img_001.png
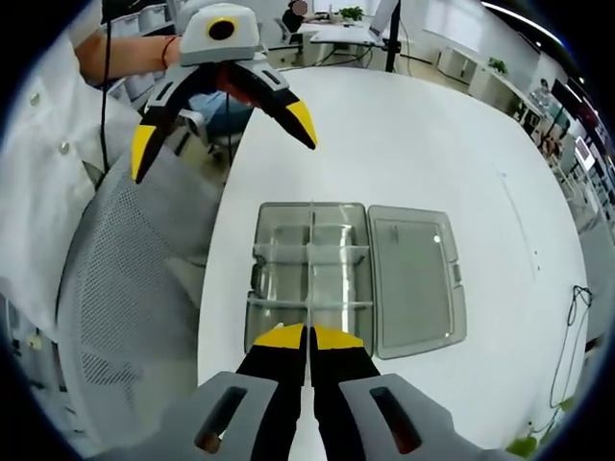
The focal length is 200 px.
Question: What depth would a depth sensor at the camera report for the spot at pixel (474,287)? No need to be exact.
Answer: 20 cm

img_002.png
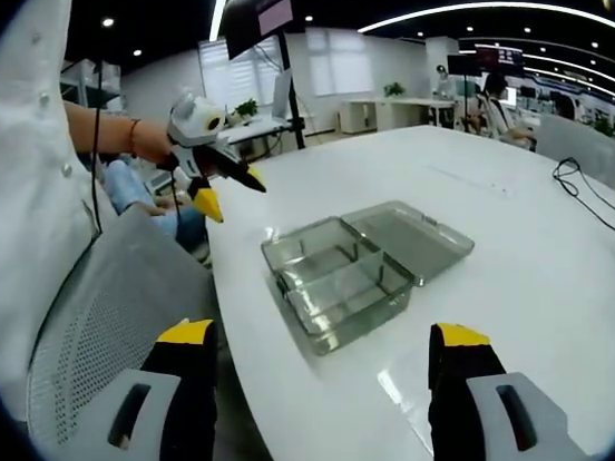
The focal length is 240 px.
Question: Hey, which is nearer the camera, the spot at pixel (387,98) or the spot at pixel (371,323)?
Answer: The spot at pixel (371,323)

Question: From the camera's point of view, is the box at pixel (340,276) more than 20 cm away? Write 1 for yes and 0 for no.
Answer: 1

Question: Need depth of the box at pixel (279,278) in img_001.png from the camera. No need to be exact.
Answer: 23 cm

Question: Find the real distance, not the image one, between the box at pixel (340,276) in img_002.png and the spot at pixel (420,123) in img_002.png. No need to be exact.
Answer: 446 cm

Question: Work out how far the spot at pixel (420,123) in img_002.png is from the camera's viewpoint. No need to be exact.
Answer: 366 cm

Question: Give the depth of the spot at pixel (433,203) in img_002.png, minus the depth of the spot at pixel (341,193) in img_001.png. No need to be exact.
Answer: 13 cm

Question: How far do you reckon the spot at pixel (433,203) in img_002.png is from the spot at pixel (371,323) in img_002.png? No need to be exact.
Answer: 30 cm

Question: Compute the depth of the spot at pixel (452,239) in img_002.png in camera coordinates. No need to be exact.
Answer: 27 cm

